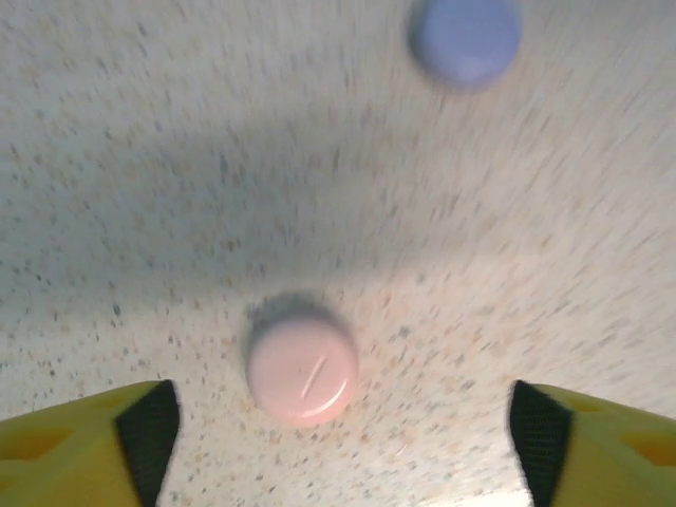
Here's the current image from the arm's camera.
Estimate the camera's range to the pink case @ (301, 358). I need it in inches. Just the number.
7.2
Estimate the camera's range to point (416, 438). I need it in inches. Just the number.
7.4
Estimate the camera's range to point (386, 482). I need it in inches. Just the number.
7.4
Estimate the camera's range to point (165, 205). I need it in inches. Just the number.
7.8
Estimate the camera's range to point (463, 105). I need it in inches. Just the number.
8.0
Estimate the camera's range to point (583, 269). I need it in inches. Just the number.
7.7
